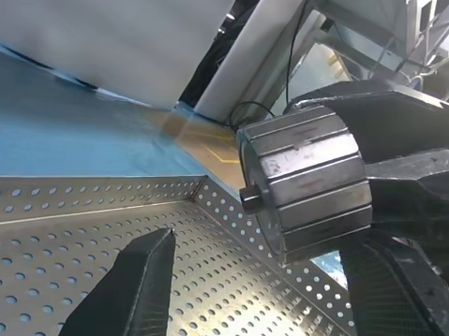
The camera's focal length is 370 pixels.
[request] How wide is the metal roller at column 307, row 195 from the gripper's point of view? Answer in mm. Leave out the unit.
[reply] 28
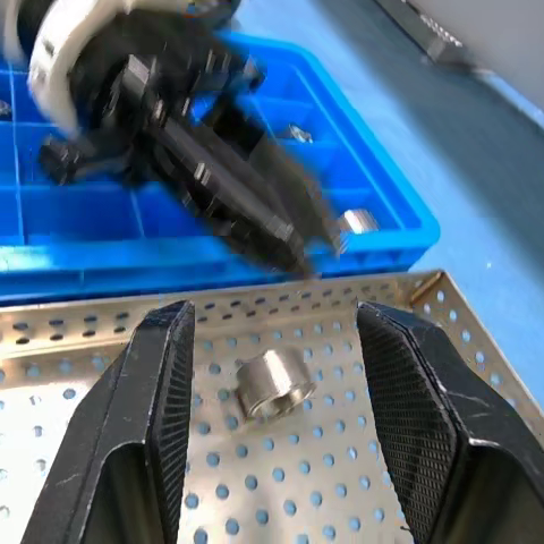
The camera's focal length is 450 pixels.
[request] How wide is the shiny silver roller at column 274, row 380 from the gripper's point of view? Answer in mm. Leave out the unit.
[reply] 37
